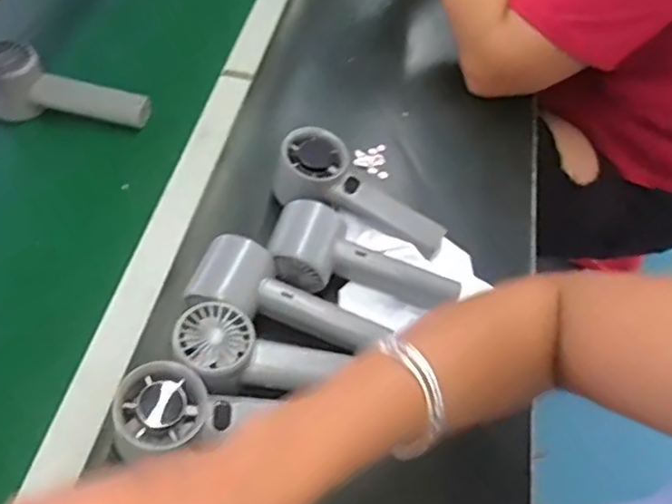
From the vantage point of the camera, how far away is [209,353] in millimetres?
422

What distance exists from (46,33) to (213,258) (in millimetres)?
422

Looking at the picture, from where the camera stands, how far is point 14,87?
1.909ft

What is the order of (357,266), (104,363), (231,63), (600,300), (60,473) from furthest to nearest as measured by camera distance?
(231,63) → (357,266) → (104,363) → (60,473) → (600,300)

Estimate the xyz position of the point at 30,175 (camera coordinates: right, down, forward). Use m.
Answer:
(-0.295, -0.074, 0.602)

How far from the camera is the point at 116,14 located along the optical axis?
73.7 centimetres

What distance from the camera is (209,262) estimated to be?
1.552 feet

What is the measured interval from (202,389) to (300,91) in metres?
0.40

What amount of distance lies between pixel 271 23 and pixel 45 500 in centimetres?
57.3

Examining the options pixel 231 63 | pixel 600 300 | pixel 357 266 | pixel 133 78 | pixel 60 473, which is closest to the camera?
pixel 600 300

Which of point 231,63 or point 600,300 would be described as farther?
point 231,63

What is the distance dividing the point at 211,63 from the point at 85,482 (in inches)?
24.36

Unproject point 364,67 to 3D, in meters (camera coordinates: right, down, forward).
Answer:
(0.032, -0.212, 0.712)

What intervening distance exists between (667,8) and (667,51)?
0.15 metres

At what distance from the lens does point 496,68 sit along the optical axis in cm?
63.8

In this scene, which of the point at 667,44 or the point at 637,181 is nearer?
the point at 667,44

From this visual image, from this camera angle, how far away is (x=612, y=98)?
0.75 m

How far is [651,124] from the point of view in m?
0.75

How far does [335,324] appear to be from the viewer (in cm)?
47.3

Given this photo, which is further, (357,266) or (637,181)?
(637,181)

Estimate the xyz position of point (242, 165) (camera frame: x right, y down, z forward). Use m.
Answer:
(-0.092, -0.086, 0.616)

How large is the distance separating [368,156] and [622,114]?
357mm

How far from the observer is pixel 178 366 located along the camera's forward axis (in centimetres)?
41.0
